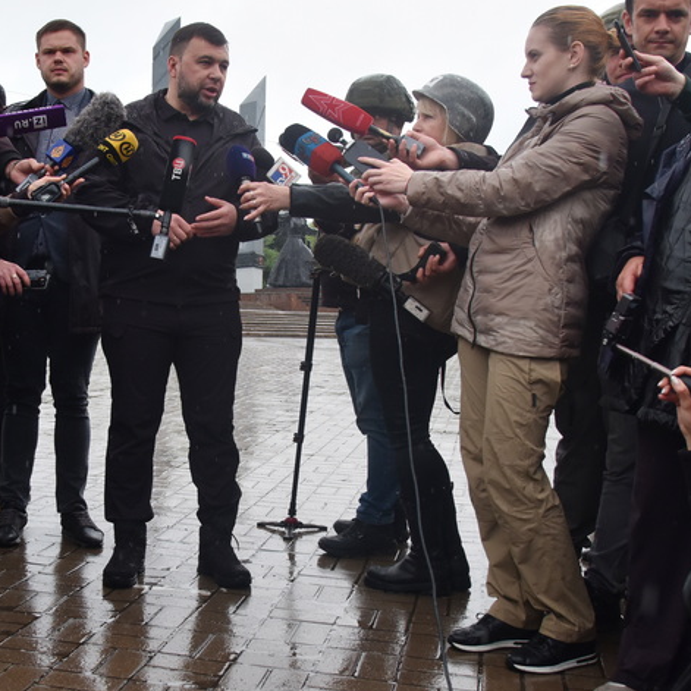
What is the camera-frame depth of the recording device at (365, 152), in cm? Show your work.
Edge pixels: (350, 165), (383, 145)
Actual span parallel to the image plane ≈ 10.2 cm
Apparent span = √((383 - 350)² + (165 - 145)²) = 39 px
Focal length ≈ 980 px
Distance from the camera = focal length × actual span / apparent span = 980 × 10.2 / 39 = 256.3 cm
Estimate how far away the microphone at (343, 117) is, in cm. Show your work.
Edge pixels: (303, 92), (395, 140)
Actual span parallel to the image plane ≈ 30.9 cm
Apparent span = √((395 - 303)² + (140 - 92)²) = 104 px
Distance from the camera = focal length × actual span / apparent span = 980 × 30.9 / 104 = 291.2 cm
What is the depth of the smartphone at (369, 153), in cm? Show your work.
Edge pixels: (352, 174), (385, 154)
Actual span parallel to the image plane ≈ 10.3 cm
Apparent span = √((385 - 352)² + (174 - 154)²) = 39 px
Distance from the camera = focal length × actual span / apparent span = 980 × 10.3 / 39 = 258.8 cm
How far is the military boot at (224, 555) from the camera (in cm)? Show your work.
Edge pixels: (224, 527), (224, 589)
Actual span parallel to the image plane ≈ 20.0 cm
Apparent span = 589 - 527 = 62 px
Distance from the camera = focal length × actual span / apparent span = 980 × 20.0 / 62 = 316.1 cm
